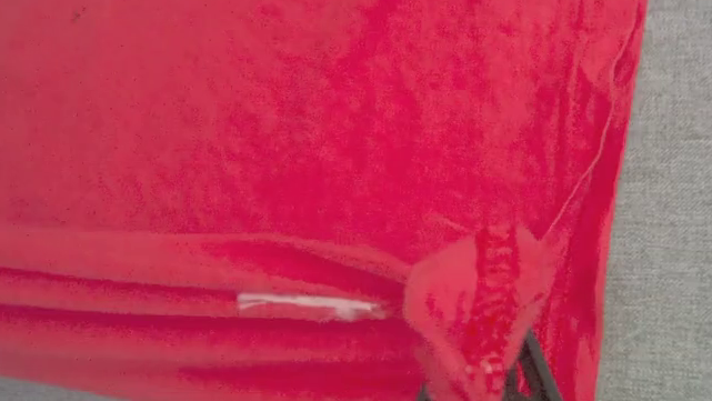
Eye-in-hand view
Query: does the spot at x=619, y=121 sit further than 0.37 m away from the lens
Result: No.
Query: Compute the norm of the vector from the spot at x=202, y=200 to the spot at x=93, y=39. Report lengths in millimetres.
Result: 92 mm.
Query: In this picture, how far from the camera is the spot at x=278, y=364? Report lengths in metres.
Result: 0.162 m.
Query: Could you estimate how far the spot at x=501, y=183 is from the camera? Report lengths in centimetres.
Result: 15.4 cm.
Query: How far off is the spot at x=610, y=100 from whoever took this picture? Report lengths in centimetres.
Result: 15.0 cm.
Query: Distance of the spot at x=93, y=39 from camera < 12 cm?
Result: No.
